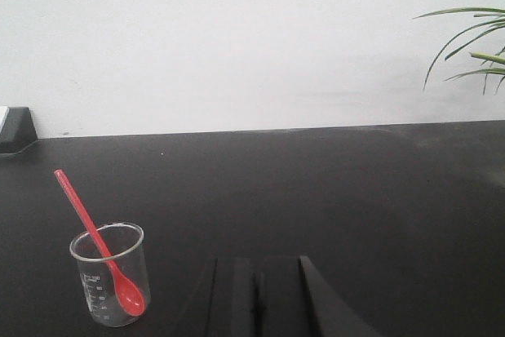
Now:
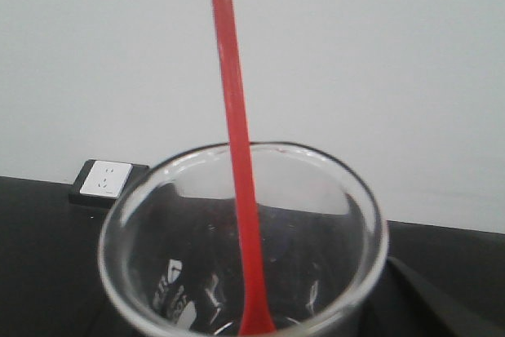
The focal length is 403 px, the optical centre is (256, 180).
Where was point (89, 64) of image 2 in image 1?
out of view
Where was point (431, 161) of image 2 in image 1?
[302, 61]
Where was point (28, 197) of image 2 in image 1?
out of view
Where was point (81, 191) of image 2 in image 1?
out of view
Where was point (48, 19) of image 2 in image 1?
out of view
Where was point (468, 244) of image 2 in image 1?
[344, 133]
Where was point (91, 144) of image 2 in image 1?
out of view
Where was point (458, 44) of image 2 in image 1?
out of view
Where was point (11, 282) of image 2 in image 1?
out of view
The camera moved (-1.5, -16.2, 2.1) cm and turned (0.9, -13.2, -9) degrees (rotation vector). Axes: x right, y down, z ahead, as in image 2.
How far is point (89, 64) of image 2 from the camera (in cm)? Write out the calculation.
Match in image 1: out of view, so can't triangulate
Estimated depth ≈ 81.3 cm
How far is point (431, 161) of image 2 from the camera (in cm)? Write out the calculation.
Match in image 1: (302, 61)
Lens distortion: small
With the camera's turn undone = (302, 61) rotated by (-0.9, 13.2, 9) degrees = (419, 78)
Parallax in y = 78 − 161 = -83 px
Pixels from centre = 78 − 180 = -102 px
Depth = (focal length × move down − pixels from centre × move ahead) / parallax = (403 × (-16.2) − (-102) × 2.1) / (-83) = (-6528.6 − (-214.2)) / (-83) = -6314.4 / (-83) = 76.1 cm
